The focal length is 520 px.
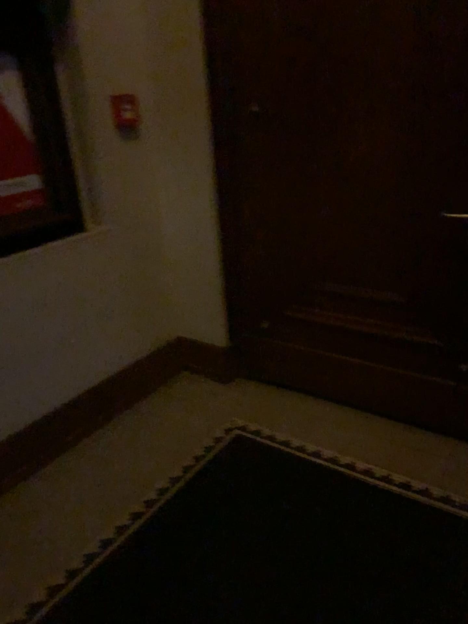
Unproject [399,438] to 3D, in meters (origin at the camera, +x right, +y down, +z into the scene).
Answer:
(0.77, 0.62, 2.38)

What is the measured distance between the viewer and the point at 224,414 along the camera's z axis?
8.73 feet

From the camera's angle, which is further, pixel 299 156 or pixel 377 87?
pixel 299 156

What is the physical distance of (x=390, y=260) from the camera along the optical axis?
2281mm

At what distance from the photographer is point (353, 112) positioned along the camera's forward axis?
7.02ft

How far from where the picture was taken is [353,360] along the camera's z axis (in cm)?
255

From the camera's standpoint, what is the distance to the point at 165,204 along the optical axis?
2773mm

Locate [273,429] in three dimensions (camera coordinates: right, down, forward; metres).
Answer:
(0.20, 0.60, 2.52)

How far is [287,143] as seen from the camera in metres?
2.35

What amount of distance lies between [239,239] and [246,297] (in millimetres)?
326

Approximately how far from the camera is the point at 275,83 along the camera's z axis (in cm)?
228

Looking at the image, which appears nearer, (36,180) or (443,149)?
(443,149)

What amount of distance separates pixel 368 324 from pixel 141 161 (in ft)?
4.54

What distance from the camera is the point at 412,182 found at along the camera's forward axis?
210 cm

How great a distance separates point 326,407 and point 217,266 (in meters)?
0.93

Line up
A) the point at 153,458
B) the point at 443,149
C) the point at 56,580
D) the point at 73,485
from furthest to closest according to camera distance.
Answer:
the point at 153,458 > the point at 73,485 > the point at 443,149 > the point at 56,580

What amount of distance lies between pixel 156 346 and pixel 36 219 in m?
1.05

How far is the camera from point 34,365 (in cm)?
230

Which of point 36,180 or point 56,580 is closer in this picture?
point 56,580

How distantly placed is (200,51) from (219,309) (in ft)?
4.26

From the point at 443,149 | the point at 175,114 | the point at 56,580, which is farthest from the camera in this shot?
the point at 175,114

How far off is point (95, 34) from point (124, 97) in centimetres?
29

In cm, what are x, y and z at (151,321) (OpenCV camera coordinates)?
(-46, 9, 293)
